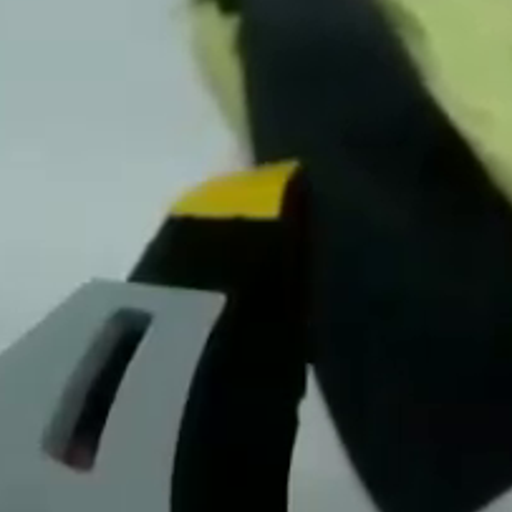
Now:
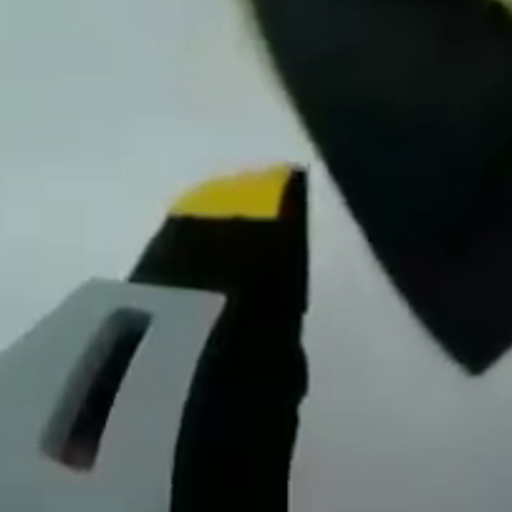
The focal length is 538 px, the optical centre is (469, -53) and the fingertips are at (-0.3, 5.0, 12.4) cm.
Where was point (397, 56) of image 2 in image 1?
[392, 235]
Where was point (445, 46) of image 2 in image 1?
[443, 231]
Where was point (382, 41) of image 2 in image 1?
[379, 217]
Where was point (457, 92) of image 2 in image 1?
[447, 282]
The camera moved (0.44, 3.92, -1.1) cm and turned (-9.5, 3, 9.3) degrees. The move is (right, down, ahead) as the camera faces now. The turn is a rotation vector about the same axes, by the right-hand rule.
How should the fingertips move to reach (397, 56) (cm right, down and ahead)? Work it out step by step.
In image 1: (392, 235)
Lens distortion: too large to triangulate
Depth ≈ 20.3 cm
Right of the camera = (x - centre x) * depth / focal length = (397 - 469) * 20.3 / 538 = -2.7 cm
Down from the camera = (y - centre y) * depth / focal length = (56 - (-53)) * 20.3 / 538 = 4.1 cm
Offset = (right, down, depth) - fingertips = (-2.7, 4.1, 20.3) - (-0.3, 5.0, 12.4) = (-2.4, -0.9, 7.9) cm
Between the fingers? no
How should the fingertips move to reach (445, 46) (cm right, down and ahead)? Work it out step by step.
In image 1: (443, 231)
Lens distortion: too large to triangulate
Depth ≈ 21.2 cm
Right of the camera = (x - centre x) * depth / focal length = (445 - 469) * 21.2 / 538 = -0.9 cm
Down from the camera = (y - centre y) * depth / focal length = (46 - (-53)) * 21.2 / 538 = 3.9 cm
Offset = (right, down, depth) - fingertips = (-0.9, 3.9, 21.2) - (-0.3, 5.0, 12.4) = (-0.6, -1.1, 8.8) cm
Between the fingers? no
